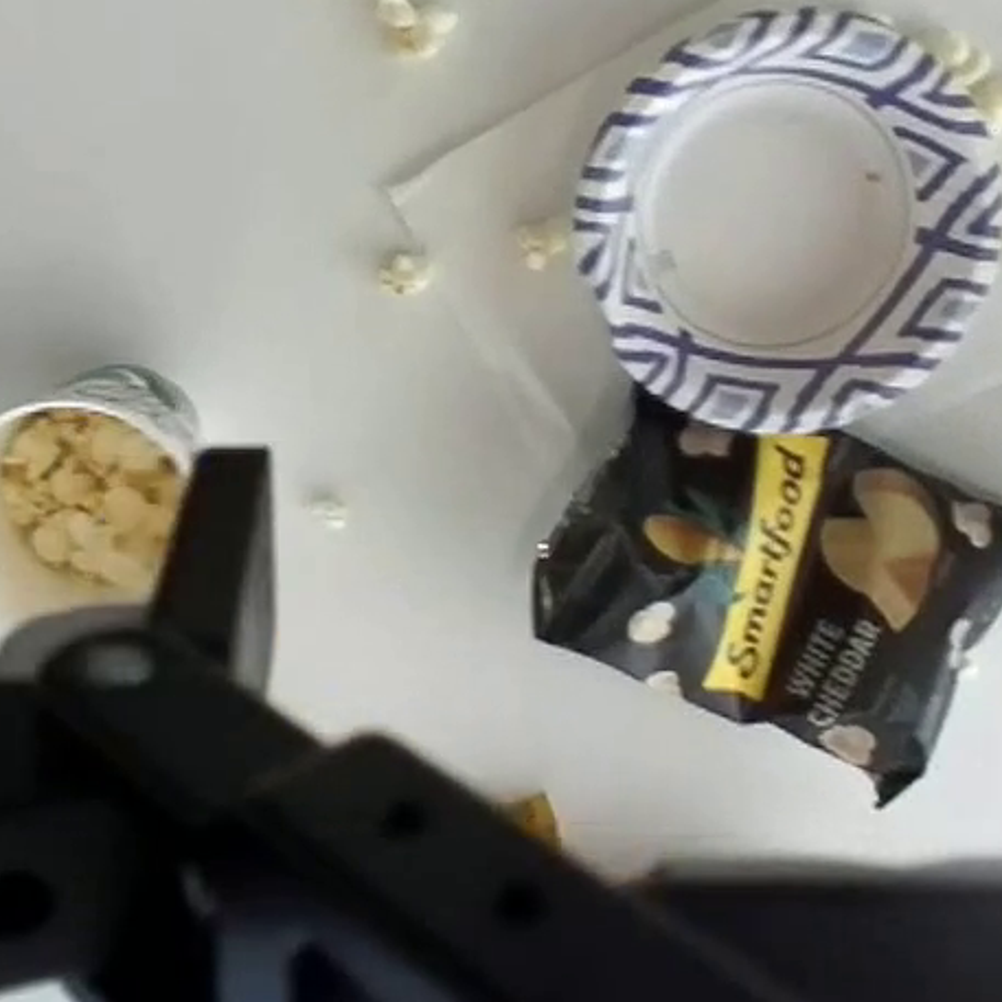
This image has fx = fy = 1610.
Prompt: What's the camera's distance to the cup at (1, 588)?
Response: Approx. 54.1 cm.

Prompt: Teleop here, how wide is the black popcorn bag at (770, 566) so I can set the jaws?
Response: Approx. 15.4 cm.

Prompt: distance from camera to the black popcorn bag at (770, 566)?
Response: Approx. 58.7 cm.

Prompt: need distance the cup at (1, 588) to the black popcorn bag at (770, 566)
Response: Approx. 27.3 cm.

